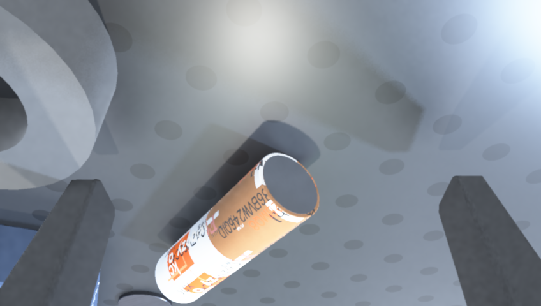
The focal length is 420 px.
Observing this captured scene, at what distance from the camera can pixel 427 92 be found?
0.10 metres

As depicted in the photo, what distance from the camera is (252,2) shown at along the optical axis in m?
0.09

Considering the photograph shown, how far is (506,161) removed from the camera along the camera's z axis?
0.12 meters

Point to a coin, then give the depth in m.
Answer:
[143, 299], 0.196 m

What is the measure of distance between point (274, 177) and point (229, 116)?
21 millimetres

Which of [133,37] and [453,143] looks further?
[453,143]

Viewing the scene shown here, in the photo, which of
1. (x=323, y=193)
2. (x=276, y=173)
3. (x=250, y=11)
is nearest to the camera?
(x=250, y=11)

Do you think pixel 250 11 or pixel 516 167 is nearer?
pixel 250 11

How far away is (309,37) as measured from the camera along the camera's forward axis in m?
0.09

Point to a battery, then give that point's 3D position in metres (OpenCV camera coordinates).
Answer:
(238, 227), at (-0.009, 0.021, 0.118)

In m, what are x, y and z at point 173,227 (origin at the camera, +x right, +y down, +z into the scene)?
(-0.036, 0.027, 0.153)

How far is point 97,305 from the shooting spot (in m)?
0.21

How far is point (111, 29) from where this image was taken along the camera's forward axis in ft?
0.30

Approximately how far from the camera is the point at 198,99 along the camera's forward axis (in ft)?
0.35

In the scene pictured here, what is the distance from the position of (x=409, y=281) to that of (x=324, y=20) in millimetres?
139

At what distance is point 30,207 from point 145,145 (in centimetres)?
5.6

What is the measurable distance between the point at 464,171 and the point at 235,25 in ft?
0.28

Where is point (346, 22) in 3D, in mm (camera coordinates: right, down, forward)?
(16, -28, 91)

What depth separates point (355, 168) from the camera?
12.8 cm
